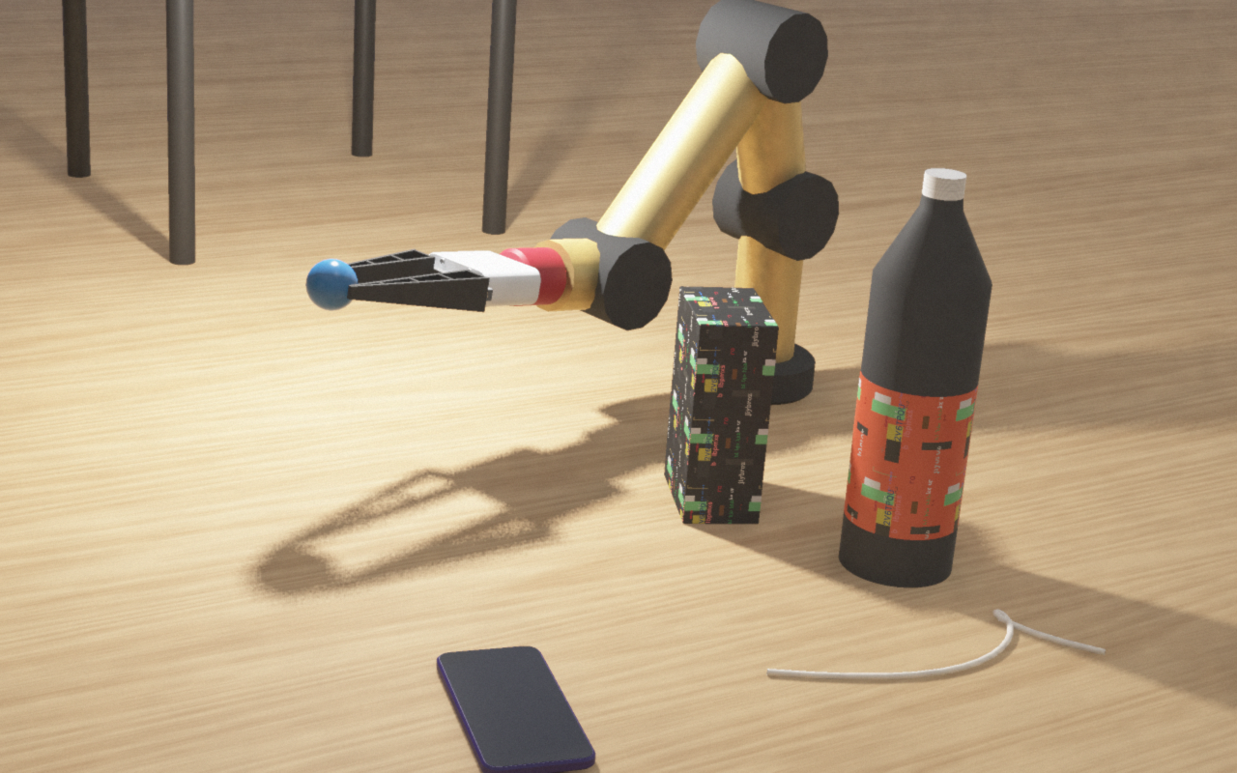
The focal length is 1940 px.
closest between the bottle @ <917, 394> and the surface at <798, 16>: The bottle @ <917, 394>
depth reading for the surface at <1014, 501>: 1.64 meters
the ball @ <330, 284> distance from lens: 1.47 meters
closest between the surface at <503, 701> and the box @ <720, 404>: The surface at <503, 701>
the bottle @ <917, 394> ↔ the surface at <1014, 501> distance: 0.27 meters
